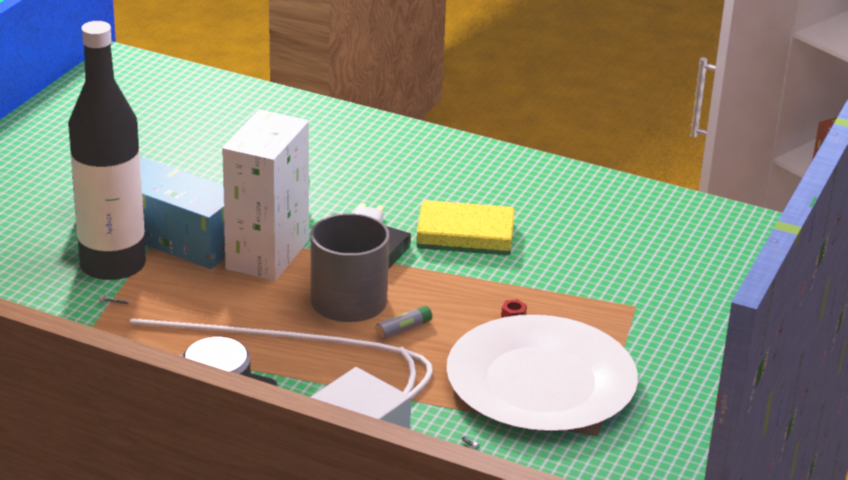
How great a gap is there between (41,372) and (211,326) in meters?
0.554

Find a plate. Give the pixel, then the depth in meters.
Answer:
(542,372), 1.932 meters

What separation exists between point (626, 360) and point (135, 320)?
1.769 feet

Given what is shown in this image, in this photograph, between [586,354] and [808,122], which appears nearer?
[586,354]

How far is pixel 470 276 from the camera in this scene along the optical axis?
209.1 centimetres

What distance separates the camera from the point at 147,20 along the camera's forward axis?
4010mm

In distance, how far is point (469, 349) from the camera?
1.947 metres

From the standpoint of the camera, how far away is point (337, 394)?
1.793 metres

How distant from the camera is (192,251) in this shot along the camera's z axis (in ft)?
6.838

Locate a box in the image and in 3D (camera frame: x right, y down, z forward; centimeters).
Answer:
(266, 194), at (-17.6, -5.1, 200.8)

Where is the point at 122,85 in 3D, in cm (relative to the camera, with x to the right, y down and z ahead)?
(-41.1, -21.1, 245.6)

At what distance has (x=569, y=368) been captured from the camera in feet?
6.362

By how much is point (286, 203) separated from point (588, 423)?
447mm

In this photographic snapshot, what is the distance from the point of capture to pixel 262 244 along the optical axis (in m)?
2.046

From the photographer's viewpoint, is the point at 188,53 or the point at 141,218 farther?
the point at 188,53

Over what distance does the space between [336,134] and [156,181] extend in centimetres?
33.1

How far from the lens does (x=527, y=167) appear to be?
230.6 centimetres

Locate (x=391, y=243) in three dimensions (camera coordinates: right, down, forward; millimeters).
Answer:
(-38, 4, 2106)
